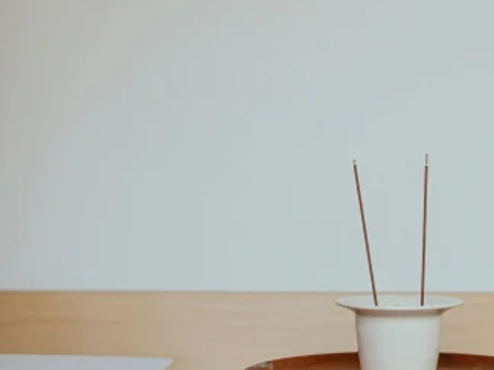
The distance from the camera to the white ceramic cup seen at [398, 337] is 5 feet.
The thin wooden stick seen at [424, 227] has a depth from the camera of 5 feet.
